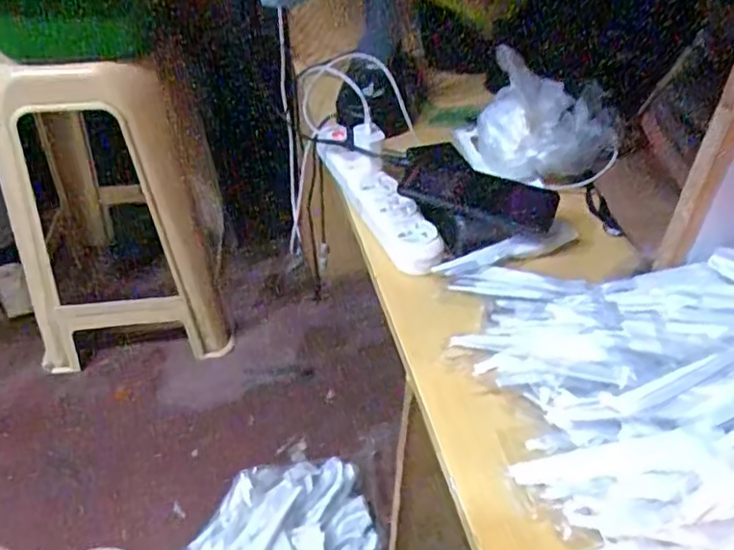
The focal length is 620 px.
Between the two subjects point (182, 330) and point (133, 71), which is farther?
point (182, 330)

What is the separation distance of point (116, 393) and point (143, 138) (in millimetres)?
519

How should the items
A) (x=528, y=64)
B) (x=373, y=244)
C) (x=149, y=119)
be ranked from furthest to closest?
(x=149, y=119) > (x=528, y=64) > (x=373, y=244)

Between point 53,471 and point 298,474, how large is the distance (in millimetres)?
517

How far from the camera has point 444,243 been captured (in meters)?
0.63

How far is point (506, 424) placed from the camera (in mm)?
489

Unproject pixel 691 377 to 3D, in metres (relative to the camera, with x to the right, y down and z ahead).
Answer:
(0.222, 0.070, 0.425)

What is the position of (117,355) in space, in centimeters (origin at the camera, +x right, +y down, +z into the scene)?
(-49.4, 15.9, 123.4)

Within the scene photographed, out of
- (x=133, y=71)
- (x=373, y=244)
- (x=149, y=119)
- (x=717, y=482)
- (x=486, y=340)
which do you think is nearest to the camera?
(x=717, y=482)

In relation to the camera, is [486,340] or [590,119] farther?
[590,119]

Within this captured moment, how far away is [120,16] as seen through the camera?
778 mm

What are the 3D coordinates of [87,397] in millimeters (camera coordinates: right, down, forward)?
(-555, 243, 1232)

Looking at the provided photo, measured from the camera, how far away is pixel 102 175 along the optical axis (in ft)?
3.90

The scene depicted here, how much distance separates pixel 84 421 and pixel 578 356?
104.9 centimetres

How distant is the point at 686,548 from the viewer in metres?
0.38

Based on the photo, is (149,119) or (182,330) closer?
(149,119)

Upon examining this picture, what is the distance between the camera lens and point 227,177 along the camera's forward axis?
3.898 feet

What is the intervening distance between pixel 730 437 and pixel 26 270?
4.188 feet

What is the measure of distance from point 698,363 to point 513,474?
151mm

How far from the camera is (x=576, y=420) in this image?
459 mm

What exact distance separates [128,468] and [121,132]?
629 mm

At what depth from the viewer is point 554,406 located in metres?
0.46

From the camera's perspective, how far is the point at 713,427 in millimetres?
402
